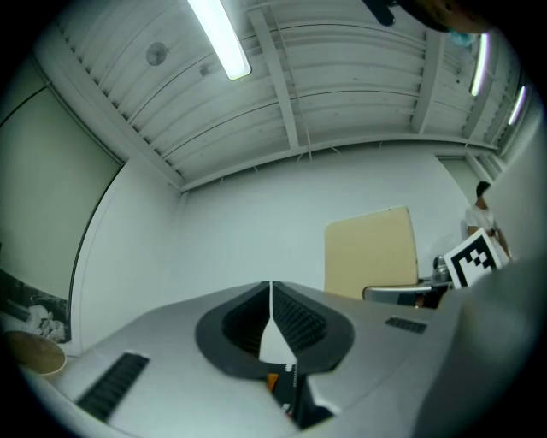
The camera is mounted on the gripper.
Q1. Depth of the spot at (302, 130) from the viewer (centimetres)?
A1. 138 centimetres

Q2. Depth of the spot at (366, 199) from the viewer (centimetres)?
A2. 115 centimetres

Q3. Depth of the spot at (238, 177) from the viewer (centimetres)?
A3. 177 centimetres

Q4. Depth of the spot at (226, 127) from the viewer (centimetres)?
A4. 132 centimetres

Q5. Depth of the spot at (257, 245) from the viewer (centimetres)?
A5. 123 centimetres

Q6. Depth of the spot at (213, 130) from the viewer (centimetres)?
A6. 133 centimetres

